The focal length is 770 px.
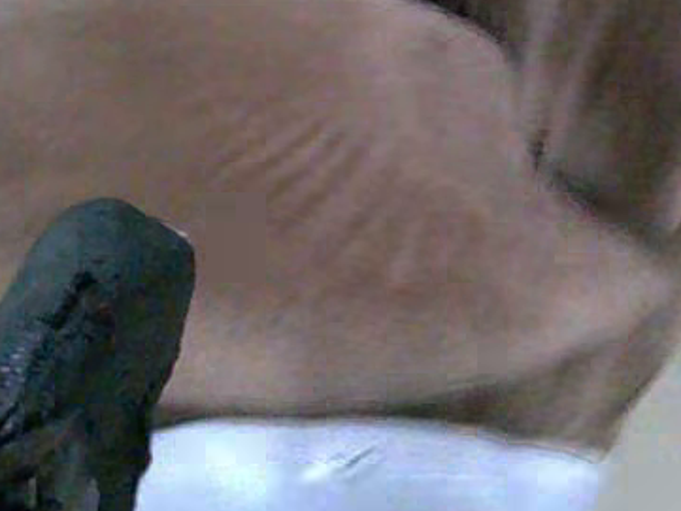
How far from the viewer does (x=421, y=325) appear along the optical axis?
41.0 cm

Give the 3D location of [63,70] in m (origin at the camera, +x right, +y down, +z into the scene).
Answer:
(-0.197, -0.132, 0.546)

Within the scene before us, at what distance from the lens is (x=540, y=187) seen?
48.9 centimetres

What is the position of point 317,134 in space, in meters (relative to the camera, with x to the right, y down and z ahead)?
(-0.014, -0.078, 0.492)

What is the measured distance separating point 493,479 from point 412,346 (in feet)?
0.293

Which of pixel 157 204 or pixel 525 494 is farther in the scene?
pixel 157 204

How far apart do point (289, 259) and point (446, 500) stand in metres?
0.154

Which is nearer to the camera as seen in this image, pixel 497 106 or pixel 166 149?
pixel 166 149

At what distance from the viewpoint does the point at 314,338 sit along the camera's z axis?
1.322ft

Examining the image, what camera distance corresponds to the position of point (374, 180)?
467 mm

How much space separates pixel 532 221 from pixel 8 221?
309mm

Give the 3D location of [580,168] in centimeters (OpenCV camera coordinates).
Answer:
(14.6, -5.3, 45.6)

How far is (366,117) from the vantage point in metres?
0.516

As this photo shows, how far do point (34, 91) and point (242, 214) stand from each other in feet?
0.643

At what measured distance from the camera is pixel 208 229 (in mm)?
436

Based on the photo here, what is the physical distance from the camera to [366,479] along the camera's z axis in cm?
34.4

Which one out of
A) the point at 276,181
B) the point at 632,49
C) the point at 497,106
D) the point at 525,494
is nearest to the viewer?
the point at 525,494

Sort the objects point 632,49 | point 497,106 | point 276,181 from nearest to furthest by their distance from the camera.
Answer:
point 632,49 → point 276,181 → point 497,106

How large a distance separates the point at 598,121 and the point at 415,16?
0.292 metres

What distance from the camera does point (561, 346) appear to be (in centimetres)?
42.4

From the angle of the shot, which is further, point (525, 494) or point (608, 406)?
point (608, 406)

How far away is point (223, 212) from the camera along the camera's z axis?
44.2 centimetres

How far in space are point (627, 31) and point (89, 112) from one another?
0.341 metres
